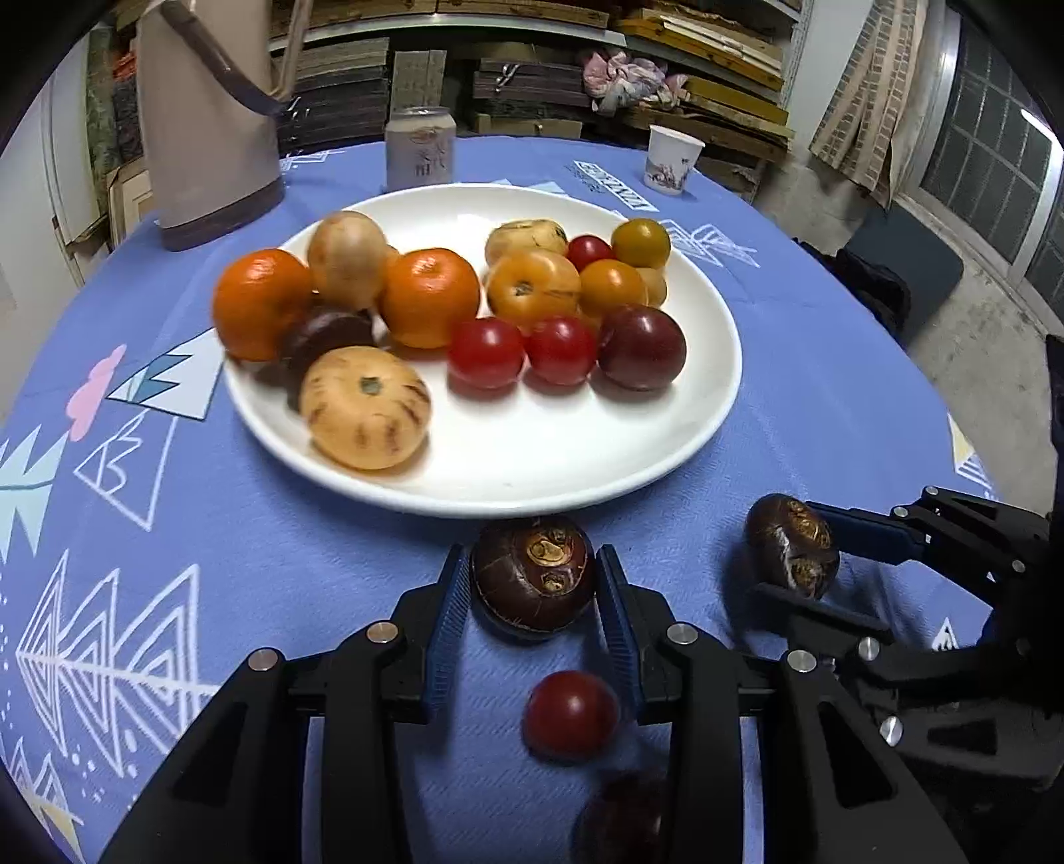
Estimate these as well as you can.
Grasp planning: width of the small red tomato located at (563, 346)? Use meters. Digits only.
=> 0.029
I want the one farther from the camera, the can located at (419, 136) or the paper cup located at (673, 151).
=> paper cup
